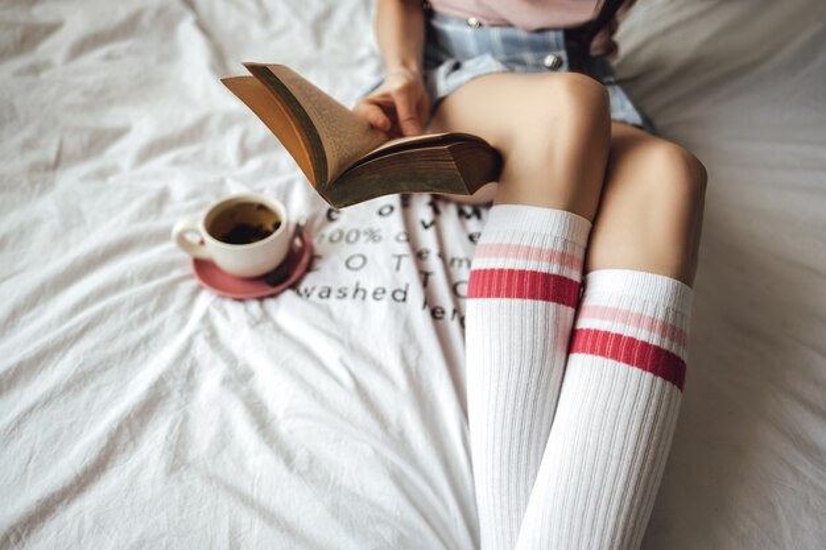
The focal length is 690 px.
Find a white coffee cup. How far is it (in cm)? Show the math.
Pixel: (234, 228)
Opposite edges: (172, 236), (289, 234)
Apparent span = sqrt((289 - 172)^2 + (236 - 234)^2) = 117 px
Actual span ≈ 11.7 cm
Distance = focal length * actual span / apparent span = 690 * 11.7 / 117 = 69.0 cm
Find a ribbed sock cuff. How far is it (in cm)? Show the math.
Pixel: (539, 222)
Opposite edges: (488, 215), (590, 230)
Apparent span = sqrt((590 - 488)^2 + (230 - 215)^2) = 103 px
Actual span ≈ 8.9 cm
Distance = focal length * actual span / apparent span = 690 * 8.9 / 103 = 59.6 cm
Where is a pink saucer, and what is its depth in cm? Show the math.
Pixel: (255, 284)
Opposite edges: (201, 284), (309, 263)
Apparent span = sqrt((309 - 201)^2 + (284 - 263)^2) = 110 px
Actual span ≈ 11.2 cm
Distance = focal length * actual span / apparent span = 690 * 11.2 / 110 = 70.3 cm
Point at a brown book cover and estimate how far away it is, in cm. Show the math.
Pixel: (356, 143)
Opposite edges: (222, 79), (494, 180)
Apparent span = sqrt((494 - 222)^2 + (180 - 79)^2) = 290 px
Actual span ≈ 23.7 cm
Distance = focal length * actual span / apparent span = 690 * 23.7 / 290 = 56.4 cm
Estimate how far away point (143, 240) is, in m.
0.721
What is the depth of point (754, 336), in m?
0.666
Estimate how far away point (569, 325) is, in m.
0.582
